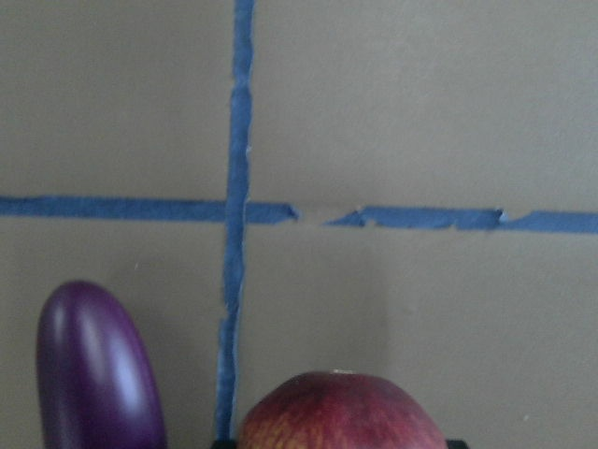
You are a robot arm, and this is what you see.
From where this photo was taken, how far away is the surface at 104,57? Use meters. 0.202
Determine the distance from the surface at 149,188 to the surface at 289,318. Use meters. 0.086
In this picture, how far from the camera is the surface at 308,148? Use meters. 0.202
